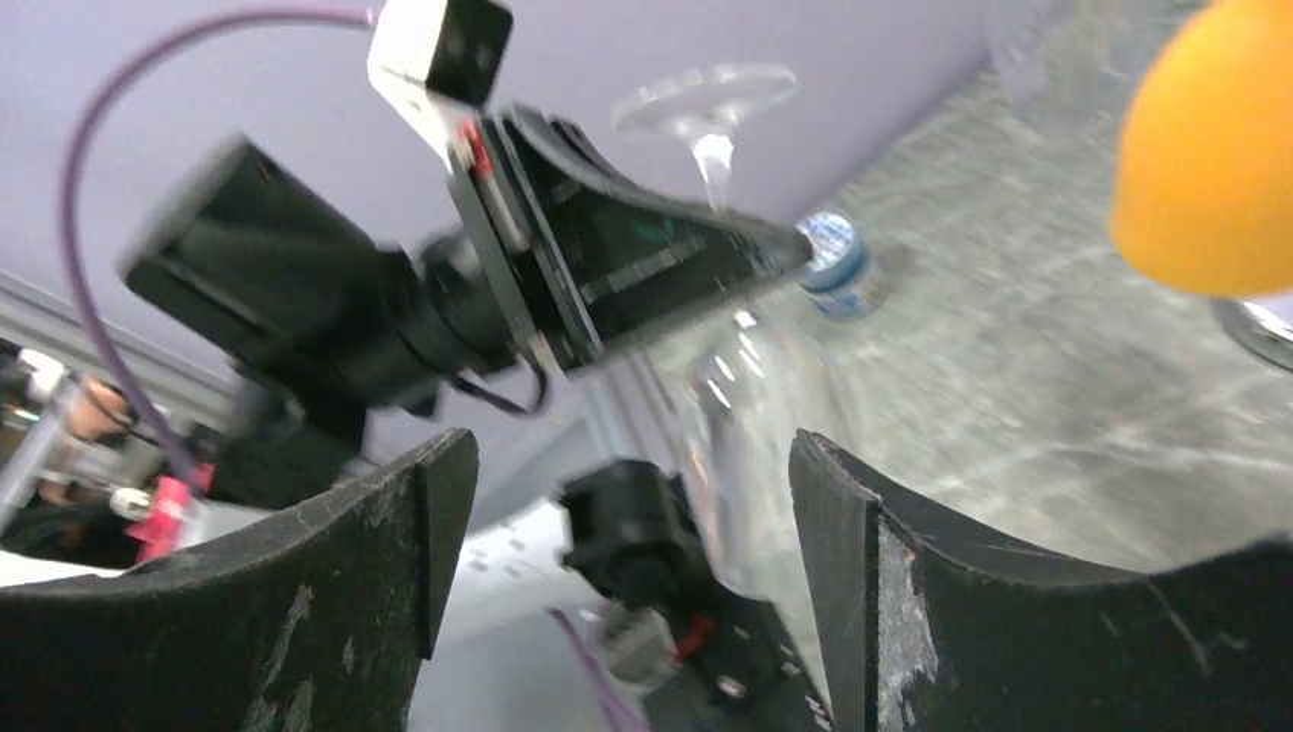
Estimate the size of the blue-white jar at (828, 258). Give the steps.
Actual span ≈ 9.7 cm
Edge pixels: (802, 221), (867, 313)
Span in the image = √((867 - 802)² + (313 - 221)²) = 113 px
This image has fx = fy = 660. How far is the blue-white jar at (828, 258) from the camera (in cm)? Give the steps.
Distance from the camera = focal length × actual span / span in the image = 660 × 9.7 / 113 = 56.7 cm
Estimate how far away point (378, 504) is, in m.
0.10
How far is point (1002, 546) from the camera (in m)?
0.08
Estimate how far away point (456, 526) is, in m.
0.13
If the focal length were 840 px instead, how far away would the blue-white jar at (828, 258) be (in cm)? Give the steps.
Distance from the camera = focal length × actual span / span in the image = 840 × 9.7 / 113 = 72.1 cm
